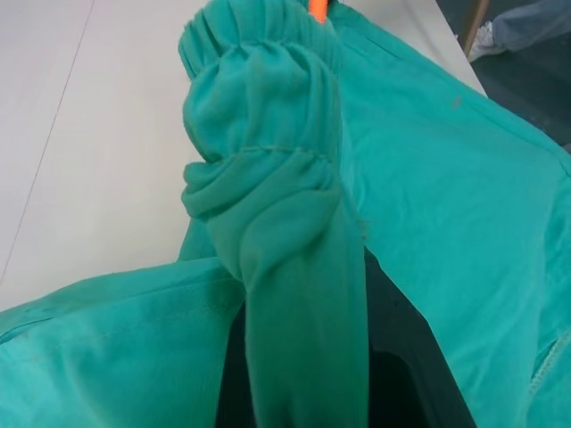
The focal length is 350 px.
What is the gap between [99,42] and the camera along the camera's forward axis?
367mm

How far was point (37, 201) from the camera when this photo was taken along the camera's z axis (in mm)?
276

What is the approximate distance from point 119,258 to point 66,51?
0.858 feet

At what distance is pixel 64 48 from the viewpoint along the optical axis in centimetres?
36.8

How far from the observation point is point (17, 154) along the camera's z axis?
0.993ft

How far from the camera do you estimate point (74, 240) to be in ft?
0.842

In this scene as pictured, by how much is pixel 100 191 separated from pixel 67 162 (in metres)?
0.048

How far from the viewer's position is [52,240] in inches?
10.17

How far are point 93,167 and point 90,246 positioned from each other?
0.073 metres

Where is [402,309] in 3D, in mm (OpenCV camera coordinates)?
(22, 18, 66)

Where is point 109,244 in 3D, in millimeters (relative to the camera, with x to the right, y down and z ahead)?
(-127, 21, 253)

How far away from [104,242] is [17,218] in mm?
80

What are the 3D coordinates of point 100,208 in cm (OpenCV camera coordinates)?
(-14.2, -0.6, 26.8)

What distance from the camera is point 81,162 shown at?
0.291m

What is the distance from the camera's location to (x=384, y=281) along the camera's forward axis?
69 millimetres

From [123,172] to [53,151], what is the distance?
75 mm

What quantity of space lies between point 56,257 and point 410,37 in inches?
13.77

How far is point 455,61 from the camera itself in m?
0.293
